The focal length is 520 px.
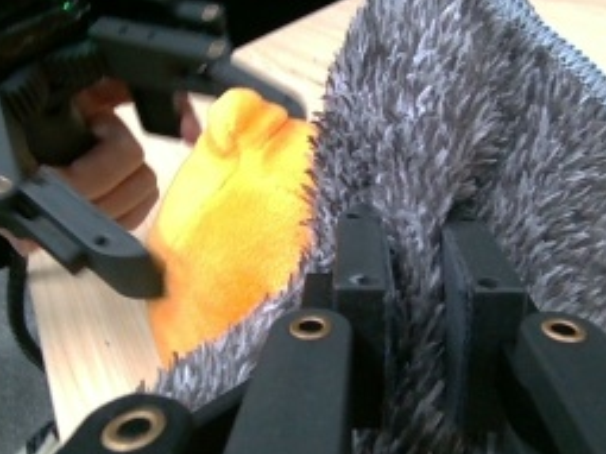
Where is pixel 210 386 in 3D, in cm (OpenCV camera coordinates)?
(-1.4, 2.5, 8.3)

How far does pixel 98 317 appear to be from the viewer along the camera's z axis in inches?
12.03

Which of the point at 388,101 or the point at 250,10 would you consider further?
the point at 250,10

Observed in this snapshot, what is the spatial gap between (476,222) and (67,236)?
0.102 meters

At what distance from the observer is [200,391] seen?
0.083 m

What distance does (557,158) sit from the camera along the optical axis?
10.1 cm

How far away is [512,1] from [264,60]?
45.6 cm

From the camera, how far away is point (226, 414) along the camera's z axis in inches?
2.80

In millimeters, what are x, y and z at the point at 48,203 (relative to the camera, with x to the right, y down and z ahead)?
(-65, -6, 140)

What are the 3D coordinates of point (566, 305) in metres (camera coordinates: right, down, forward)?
(0.053, 0.016, 0.100)

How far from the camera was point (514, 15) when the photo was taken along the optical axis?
0.098 m

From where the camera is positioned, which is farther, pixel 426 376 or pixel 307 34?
pixel 307 34

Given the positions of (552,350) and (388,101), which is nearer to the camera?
(552,350)

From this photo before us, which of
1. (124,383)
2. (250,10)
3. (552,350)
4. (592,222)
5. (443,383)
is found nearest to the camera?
(552,350)

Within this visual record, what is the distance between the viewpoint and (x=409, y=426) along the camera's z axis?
81 millimetres

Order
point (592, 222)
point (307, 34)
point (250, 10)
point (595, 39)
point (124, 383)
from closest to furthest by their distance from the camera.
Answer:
point (592, 222) → point (124, 383) → point (595, 39) → point (307, 34) → point (250, 10)

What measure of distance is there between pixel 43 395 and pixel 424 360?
1.376 meters

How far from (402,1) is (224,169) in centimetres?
7.9

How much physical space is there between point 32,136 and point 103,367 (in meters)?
0.128

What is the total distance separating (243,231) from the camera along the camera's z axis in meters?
0.153

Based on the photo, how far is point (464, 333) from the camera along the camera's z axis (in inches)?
2.81

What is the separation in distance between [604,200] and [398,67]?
5.4 centimetres

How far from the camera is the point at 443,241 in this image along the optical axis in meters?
0.087
